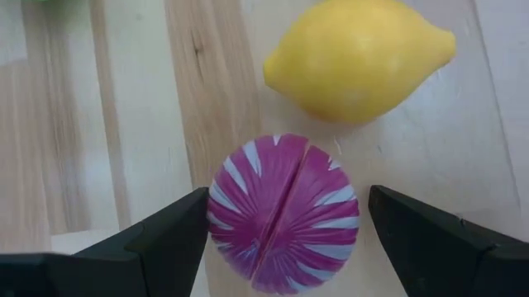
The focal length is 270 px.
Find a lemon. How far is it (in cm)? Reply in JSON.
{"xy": [359, 58], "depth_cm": 7.9}
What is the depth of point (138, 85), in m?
0.136
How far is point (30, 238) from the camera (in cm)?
14.7
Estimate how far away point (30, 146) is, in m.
0.149
